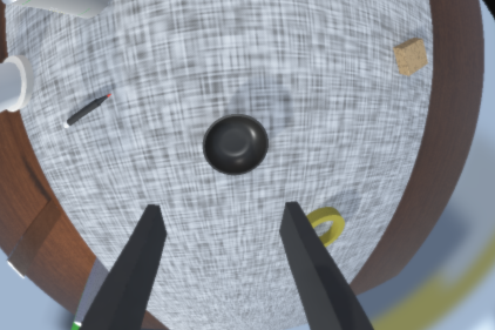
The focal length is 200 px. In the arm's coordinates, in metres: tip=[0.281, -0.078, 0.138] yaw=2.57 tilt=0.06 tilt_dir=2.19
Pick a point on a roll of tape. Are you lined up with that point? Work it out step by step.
Roll of tape: at (327, 215)
Spot straight below the gripper: (214, 133)
Gap right in the image ~ 0.195 m
Gap up in the image ~ -0.147 m
Image right, in the arm's axes = (cos(yaw), sin(yaw)) = (cos(2.57), sin(2.57)) = (-0.841, 0.541)
Image up, in the arm's axes = (-sin(yaw), cos(yaw)) = (-0.541, -0.841)
Move = gap right * image right + gap up * image up = 0.195 * (-0.841, 0.541) + (-0.147) * (-0.541, -0.841) = (-0.084, 0.229) m
Goal = tip + move = (0.281, -0.078) + (-0.084, 0.229) = (0.197, 0.151) m
Length of the move = sqrt((-0.084)**2 + 0.229**2) = 0.244 m
Lined up (within 0.02 m)? 0.244 >= 0.02, so no
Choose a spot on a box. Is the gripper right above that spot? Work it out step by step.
Box: at (404, 59)
Spot straight below the gripper: (214, 133)
Gap right in the image ~ 0.294 m
Gap up in the image ~ 0.139 m
Image right, in the arm's axes = (cos(yaw), sin(yaw)) = (cos(2.57), sin(2.57)) = (-0.841, 0.541)
Image up, in the arm's axes = (-sin(yaw), cos(yaw)) = (-0.541, -0.841)
Move = gap right * image right + gap up * image up = 0.294 * (-0.841, 0.541) + 0.139 * (-0.541, -0.841) = (-0.322, 0.042) m
Goal = tip + move = (0.281, -0.078) + (-0.322, 0.042) = (-0.041, -0.036) m
Length of the move = sqrt((-0.322)**2 + 0.042**2) = 0.325 m
Lined up (within 0.02 m)? 0.325 >= 0.02, so no
